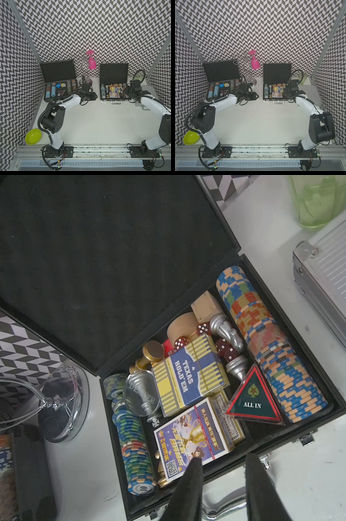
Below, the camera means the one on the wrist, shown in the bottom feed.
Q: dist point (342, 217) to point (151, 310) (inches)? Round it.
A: 9 in
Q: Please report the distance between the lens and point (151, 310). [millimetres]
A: 283 mm
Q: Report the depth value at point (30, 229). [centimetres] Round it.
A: 24 cm
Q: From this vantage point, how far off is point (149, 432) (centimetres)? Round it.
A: 28 cm
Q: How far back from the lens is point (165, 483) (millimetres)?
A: 76 mm
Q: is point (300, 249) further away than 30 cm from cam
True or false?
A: false
